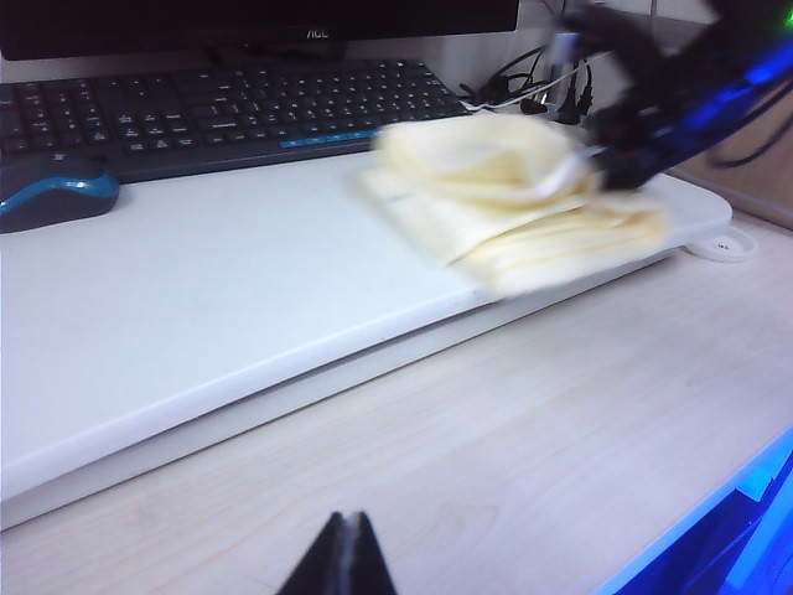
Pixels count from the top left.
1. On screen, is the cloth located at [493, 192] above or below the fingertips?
The cloth located at [493, 192] appears above the fingertips in the photo.
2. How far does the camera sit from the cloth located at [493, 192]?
The cloth sits about 0.385 metres away.
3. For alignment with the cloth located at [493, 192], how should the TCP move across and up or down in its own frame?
Move the gripper 0.066 metres right and 0.044 metres down.
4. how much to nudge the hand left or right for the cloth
Roughly 0.066 metres right.
